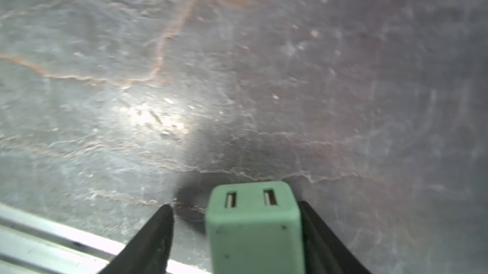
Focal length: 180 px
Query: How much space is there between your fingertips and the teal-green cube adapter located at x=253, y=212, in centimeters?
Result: 2.7 cm
